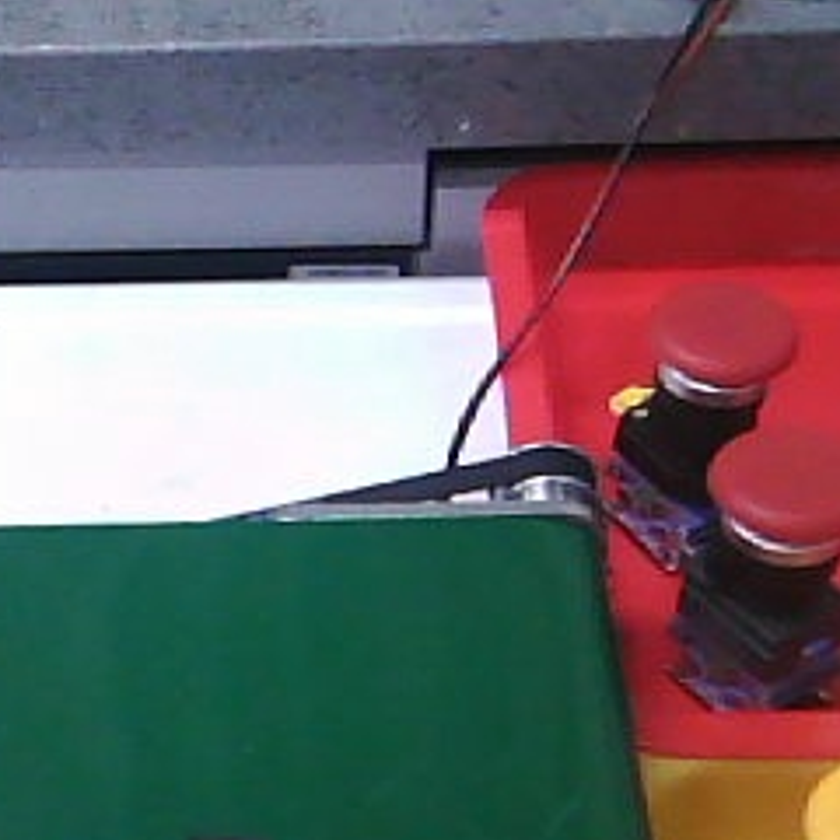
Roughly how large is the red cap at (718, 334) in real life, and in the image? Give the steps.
True span: about 3.6 cm
Endpoints: (652, 334), (796, 334)
Span in the image = 796 - 652 = 144 px
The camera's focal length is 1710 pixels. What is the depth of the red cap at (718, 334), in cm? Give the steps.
Distance = focal length * true span / span in the image = 1710 * 3.6 / 144 = 42.8 cm
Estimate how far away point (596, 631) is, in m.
0.384
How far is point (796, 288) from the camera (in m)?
0.571
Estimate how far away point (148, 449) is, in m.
0.544
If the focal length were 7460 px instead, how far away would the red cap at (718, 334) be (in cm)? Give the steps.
Distance = focal length * true span / span in the image = 7460 * 3.6 / 144 = 186.5 cm
